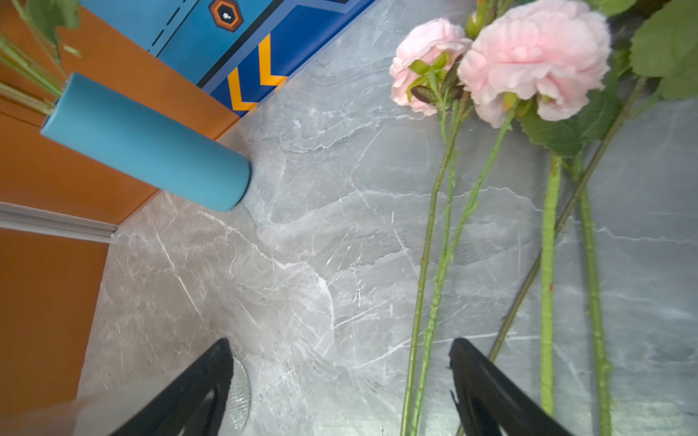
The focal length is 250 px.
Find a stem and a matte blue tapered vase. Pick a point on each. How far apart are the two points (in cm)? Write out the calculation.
Stem: pixel (585, 208), depth ≈ 16.8 cm
Matte blue tapered vase: pixel (98, 123), depth ≈ 25.9 cm
Difference in the image plane ≈ 43.4 cm
Depth difference = 25.9 - 16.8 = 9.1 cm
Total distance = √(difference in the image plane² + depth difference²) = √(43.4² + 9.1²) = 44.3 cm
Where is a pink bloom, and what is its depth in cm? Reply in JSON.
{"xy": [541, 52], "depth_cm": 13.8}
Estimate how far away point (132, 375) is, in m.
0.449
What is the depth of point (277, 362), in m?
0.281
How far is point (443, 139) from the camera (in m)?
0.243
